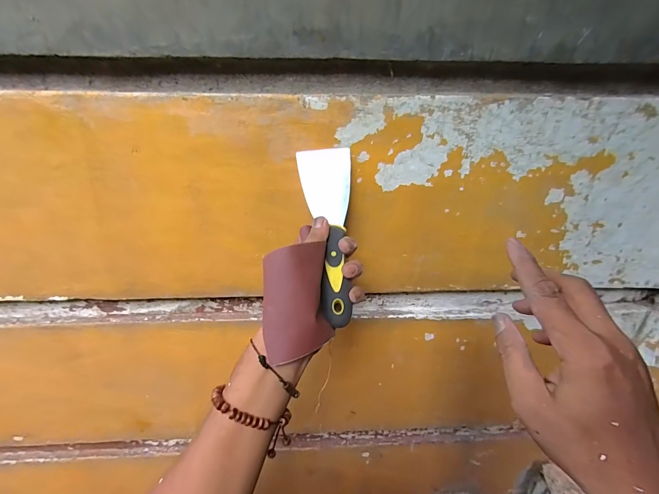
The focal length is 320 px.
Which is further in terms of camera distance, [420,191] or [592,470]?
[420,191]

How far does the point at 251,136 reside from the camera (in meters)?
0.366

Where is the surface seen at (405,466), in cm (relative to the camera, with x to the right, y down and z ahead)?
(14.8, 42.8, 63.0)

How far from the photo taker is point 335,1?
1.015 ft

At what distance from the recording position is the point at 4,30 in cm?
30.3

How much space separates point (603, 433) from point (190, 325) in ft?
1.538

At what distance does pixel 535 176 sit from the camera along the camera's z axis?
0.403 m

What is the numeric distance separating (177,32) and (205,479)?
1.335 ft

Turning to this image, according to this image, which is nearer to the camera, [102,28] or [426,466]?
[102,28]

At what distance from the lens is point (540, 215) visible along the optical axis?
16.79 inches

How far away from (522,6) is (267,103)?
10.82 inches

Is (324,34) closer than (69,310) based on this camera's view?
Yes

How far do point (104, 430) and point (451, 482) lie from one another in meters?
0.676

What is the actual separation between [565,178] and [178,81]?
0.472 m

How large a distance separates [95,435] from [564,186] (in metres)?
0.826

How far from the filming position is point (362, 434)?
61.3 cm

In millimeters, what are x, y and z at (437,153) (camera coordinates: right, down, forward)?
(130, -112, 386)

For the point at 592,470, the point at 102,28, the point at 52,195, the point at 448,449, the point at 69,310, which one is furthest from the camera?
the point at 448,449

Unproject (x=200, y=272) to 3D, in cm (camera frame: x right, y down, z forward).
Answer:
(-17.8, 3.6, 44.4)

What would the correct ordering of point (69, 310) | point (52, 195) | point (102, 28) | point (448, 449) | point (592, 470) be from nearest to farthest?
1. point (592, 470)
2. point (102, 28)
3. point (52, 195)
4. point (69, 310)
5. point (448, 449)

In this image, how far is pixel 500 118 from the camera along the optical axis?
0.372 m

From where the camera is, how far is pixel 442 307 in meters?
0.501

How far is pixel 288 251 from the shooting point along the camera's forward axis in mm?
297
